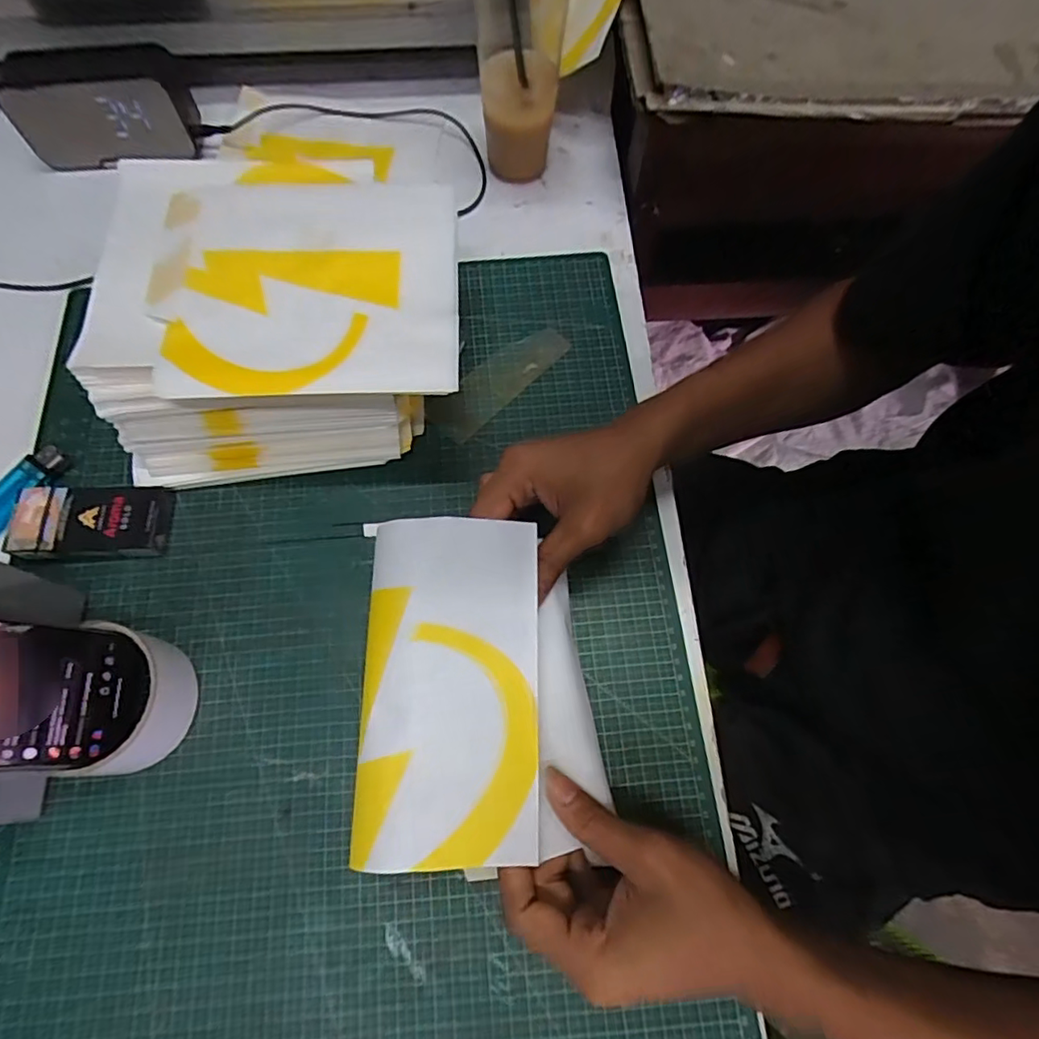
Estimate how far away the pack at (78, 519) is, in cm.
39.1
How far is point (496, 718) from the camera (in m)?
0.29
